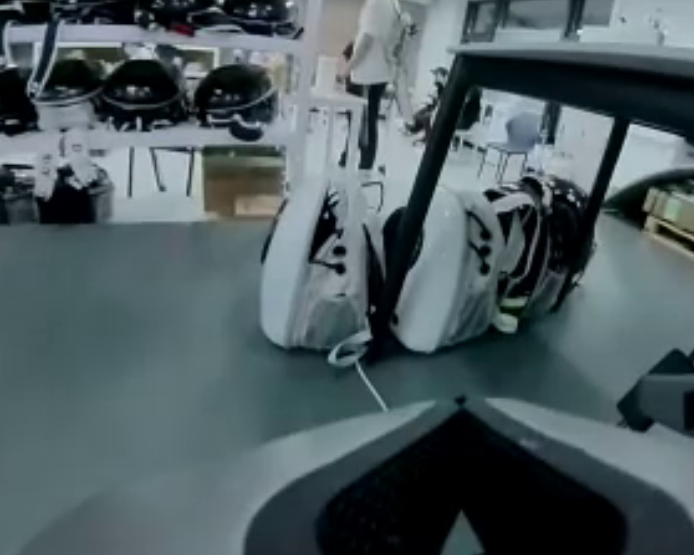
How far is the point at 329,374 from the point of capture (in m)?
0.91

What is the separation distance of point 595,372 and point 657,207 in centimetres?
168.8

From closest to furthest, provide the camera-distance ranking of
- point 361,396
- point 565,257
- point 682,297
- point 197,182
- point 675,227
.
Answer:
point 361,396 < point 565,257 < point 682,297 < point 675,227 < point 197,182

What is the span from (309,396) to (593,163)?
343.5cm

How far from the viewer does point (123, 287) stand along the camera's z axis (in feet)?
3.79

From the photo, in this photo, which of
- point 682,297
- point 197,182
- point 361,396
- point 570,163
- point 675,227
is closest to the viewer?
point 361,396

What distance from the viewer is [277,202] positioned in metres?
1.79

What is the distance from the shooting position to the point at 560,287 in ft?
3.44

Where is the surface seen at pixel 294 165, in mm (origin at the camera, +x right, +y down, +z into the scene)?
(-235, -470, 1594)

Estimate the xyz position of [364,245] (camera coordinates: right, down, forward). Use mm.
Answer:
(38, -72, 855)

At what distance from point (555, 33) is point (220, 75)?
4451 mm

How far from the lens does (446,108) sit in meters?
0.60

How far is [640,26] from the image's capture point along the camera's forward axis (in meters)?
2.16

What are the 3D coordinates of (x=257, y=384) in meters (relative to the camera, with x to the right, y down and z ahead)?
(-0.205, 0.241, 0.875)

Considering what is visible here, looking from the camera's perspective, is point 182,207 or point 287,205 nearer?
point 287,205

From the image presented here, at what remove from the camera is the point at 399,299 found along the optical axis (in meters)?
0.92

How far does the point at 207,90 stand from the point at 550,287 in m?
1.52

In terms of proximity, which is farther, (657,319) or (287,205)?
(657,319)

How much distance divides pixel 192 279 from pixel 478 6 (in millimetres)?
5875

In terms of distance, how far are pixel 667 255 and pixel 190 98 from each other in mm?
2607

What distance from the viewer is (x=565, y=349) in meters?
0.99

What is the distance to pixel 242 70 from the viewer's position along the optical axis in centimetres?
152.6

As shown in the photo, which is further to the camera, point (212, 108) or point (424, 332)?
point (212, 108)
